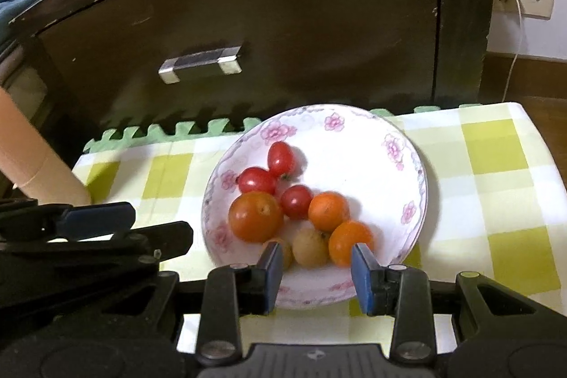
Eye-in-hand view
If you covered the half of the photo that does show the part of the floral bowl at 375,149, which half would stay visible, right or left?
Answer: Left.
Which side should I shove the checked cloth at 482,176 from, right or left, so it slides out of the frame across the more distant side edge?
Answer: Right.
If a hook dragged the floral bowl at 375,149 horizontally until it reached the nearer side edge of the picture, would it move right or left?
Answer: Right.
